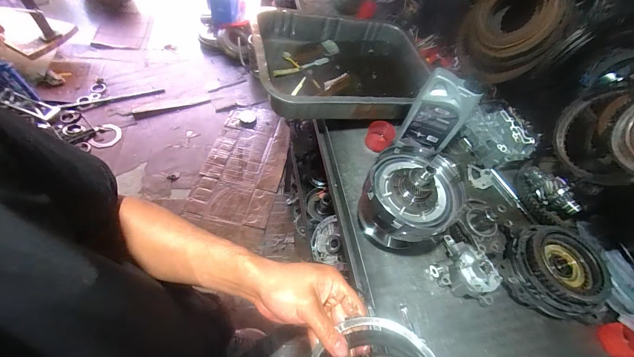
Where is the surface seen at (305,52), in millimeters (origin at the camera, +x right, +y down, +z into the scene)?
(-37, -413, 955)

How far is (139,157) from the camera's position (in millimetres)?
1829

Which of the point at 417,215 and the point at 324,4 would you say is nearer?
the point at 417,215

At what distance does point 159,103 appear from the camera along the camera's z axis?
7.233 ft

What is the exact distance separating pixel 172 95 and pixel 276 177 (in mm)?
1236

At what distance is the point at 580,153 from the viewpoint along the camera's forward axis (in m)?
0.605

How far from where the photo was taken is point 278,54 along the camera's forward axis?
0.947 m

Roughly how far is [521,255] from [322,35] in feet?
2.689

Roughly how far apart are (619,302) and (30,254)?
2.884ft

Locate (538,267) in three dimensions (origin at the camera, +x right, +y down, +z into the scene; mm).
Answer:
(439, 177, 576)

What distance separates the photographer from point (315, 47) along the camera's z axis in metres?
0.950

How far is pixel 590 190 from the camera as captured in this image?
2.137 ft

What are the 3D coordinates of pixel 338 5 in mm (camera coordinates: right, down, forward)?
(103, -815, 1373)

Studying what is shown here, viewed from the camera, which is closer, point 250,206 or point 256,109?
point 250,206

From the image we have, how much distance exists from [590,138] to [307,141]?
33.77 inches

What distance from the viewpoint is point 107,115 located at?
2007mm

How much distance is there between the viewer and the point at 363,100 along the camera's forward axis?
68.8cm

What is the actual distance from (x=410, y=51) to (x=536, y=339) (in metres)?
0.876

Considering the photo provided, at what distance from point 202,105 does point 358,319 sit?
220.0 centimetres

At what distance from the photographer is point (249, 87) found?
238.0 cm

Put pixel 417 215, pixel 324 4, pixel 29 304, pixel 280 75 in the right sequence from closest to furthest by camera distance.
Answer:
pixel 29 304, pixel 417 215, pixel 280 75, pixel 324 4

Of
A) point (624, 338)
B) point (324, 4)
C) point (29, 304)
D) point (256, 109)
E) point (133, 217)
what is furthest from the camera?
point (256, 109)

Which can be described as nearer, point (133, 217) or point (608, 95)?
point (133, 217)
